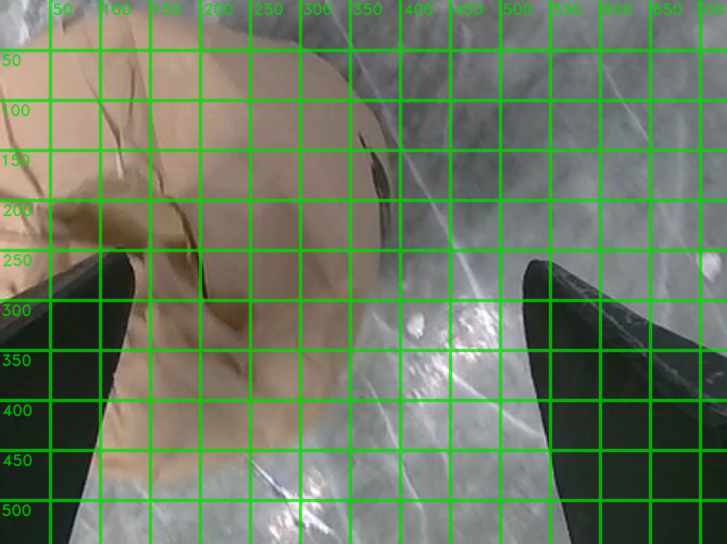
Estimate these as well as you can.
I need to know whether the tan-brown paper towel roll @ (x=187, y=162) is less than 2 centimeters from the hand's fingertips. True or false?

False.

